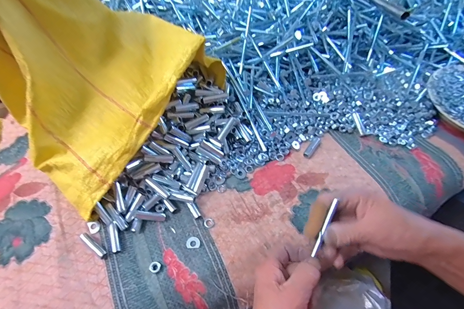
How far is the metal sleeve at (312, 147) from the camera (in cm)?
44.0
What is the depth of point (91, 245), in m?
0.33
